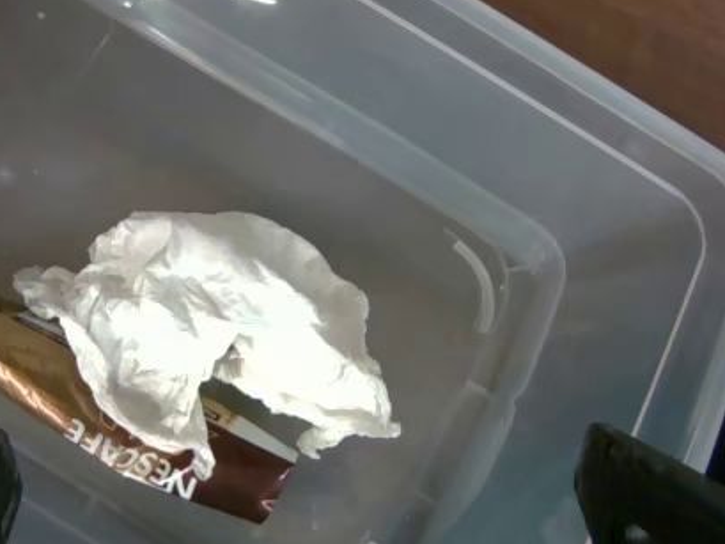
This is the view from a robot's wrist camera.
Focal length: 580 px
| the point at column 9, row 360 depth from viewpoint | 177 mm |
| foreground pick, the point at column 273, row 236 vs the point at column 463, row 250 | the point at column 273, row 236 |
| the point at column 265, row 227 z-depth | 185 mm |
| viewer distance to the point at column 651, row 367 | 165 mm |
| the point at column 708, row 186 range from camera | 163 mm |
| camera-to-point at column 9, row 380 distance | 177 mm |
